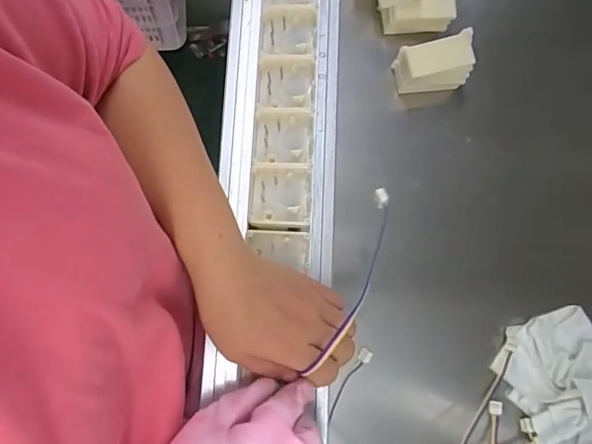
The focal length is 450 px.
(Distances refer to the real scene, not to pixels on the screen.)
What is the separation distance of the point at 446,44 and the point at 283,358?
0.396 m

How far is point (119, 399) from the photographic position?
241 mm

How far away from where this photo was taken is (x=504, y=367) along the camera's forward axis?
19.57 inches

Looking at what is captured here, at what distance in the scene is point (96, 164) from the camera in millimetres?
225

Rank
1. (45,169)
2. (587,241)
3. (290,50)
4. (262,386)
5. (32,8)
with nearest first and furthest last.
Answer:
(45,169) → (32,8) → (262,386) → (290,50) → (587,241)

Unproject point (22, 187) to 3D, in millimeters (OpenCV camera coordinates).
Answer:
(-118, -15, 183)

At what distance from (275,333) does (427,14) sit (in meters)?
0.428

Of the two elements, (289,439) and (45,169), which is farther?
(289,439)

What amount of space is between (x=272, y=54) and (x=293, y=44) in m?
0.023

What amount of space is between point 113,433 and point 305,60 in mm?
320

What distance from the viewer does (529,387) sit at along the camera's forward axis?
0.487 meters

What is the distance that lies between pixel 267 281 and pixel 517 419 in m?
0.362

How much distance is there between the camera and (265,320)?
12.11 inches

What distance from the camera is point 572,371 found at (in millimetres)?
486

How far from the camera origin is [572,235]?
1.963 metres

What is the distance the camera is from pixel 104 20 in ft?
0.916

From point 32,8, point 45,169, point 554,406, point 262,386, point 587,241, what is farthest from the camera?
point 587,241

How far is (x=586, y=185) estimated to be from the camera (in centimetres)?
202.3

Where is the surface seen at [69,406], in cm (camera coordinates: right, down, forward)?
(-10.9, 8.8, 20.5)

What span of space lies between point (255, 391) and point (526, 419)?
33.0 cm

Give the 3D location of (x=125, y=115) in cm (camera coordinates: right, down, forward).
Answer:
(-11.9, -7.4, 30.2)

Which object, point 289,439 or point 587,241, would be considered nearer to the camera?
point 289,439
